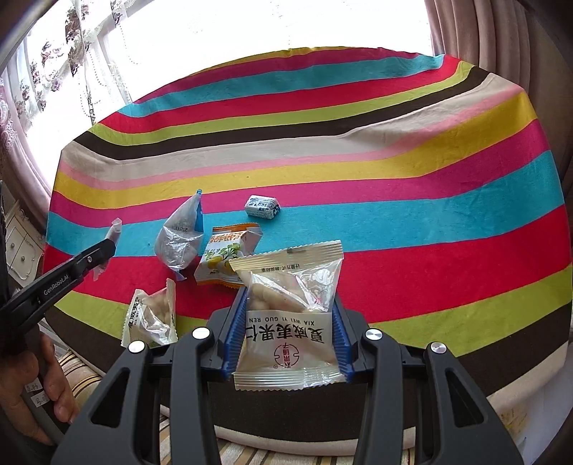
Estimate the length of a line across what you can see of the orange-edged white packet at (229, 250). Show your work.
True span ~ 5.7 cm
Edge pixels: (217, 283), (240, 224)
Span in the image = sqrt((240 - 217)**2 + (283 - 224)**2) = 63 px
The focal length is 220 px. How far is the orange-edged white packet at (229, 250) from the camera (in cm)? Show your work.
Distance from the camera = focal length * true span / span in the image = 220 * 5.7 / 63 = 19.9 cm
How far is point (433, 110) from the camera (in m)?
0.238
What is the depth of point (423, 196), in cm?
22.1
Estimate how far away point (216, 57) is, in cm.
40.3
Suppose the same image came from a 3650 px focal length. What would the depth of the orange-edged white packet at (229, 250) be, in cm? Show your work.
Distance from the camera = focal length * true span / span in the image = 3650 * 5.7 / 63 = 330.2 cm
